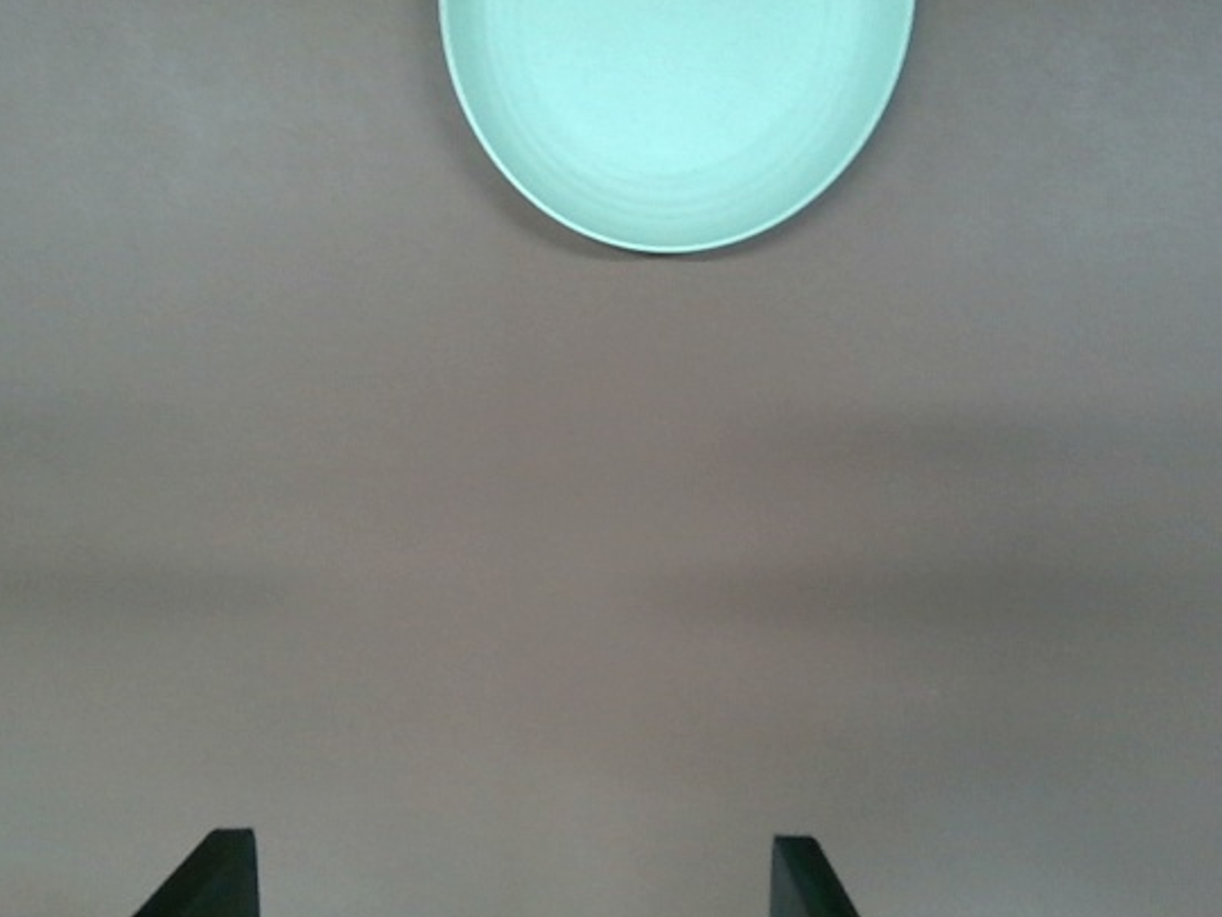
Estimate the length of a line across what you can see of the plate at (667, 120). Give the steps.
Actual size ~ 20.1 cm
Opposite edges: (470, 121), (875, 121)
Apparent size = 875 - 470 = 405 px
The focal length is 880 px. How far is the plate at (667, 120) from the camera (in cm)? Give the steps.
Depth = focal length * actual size / apparent size = 880 * 20.1 / 405 = 43.7 cm
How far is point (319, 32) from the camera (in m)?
0.44
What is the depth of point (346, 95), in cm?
45.3
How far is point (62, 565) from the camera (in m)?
0.55
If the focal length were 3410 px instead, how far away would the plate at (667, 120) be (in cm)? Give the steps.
Depth = focal length * actual size / apparent size = 3410 * 20.1 / 405 = 169.2 cm
